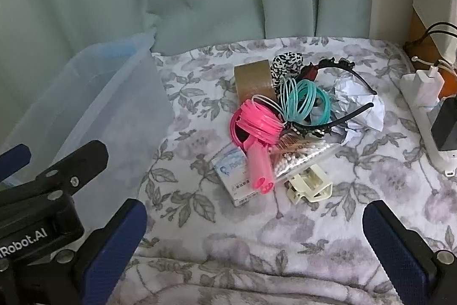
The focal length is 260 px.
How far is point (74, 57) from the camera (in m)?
0.407
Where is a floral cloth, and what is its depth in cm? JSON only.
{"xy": [269, 286], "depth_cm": 22.1}
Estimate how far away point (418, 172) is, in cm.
29.9
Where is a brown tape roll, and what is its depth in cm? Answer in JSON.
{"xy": [253, 78], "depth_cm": 37.9}
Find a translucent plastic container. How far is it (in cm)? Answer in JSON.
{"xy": [109, 95], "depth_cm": 28.3}
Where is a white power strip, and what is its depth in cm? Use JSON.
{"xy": [444, 161], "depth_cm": 28.0}
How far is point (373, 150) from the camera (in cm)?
33.9
